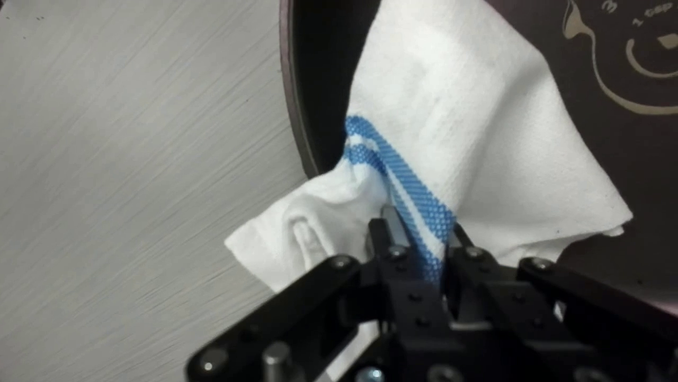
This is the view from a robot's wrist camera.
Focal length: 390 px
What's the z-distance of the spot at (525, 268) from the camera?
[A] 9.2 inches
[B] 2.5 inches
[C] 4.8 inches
[C]
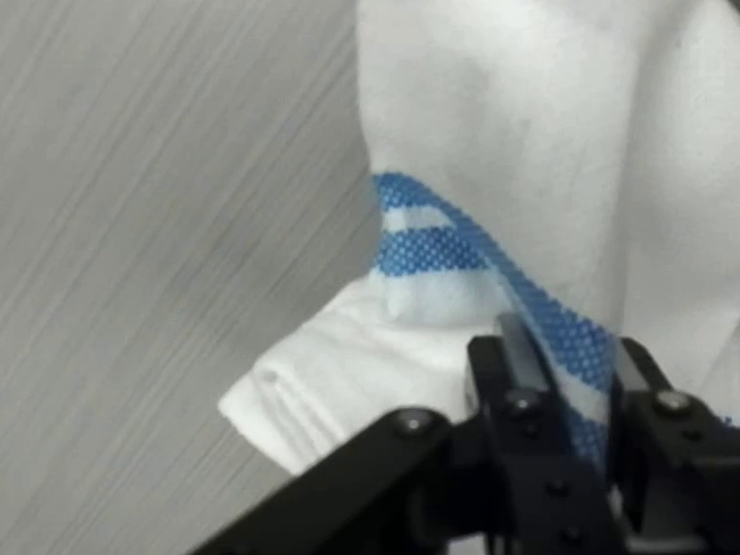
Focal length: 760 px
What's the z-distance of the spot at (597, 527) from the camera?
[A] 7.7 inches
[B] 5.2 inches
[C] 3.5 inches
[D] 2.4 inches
[C]
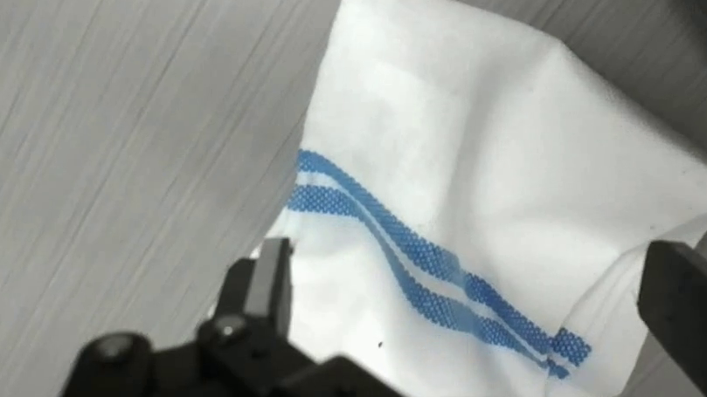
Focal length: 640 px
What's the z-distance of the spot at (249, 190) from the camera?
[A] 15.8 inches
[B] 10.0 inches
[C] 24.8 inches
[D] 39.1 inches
[B]
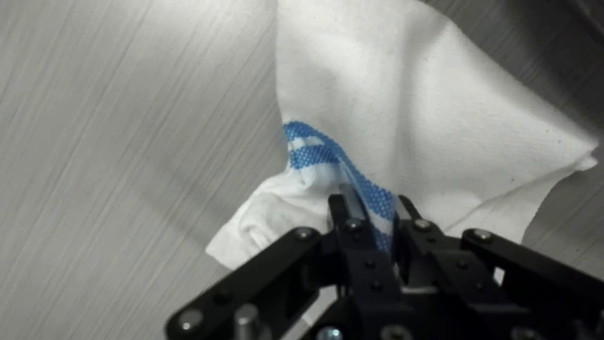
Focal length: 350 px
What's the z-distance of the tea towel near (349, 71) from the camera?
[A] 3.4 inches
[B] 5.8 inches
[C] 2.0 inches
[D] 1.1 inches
[B]
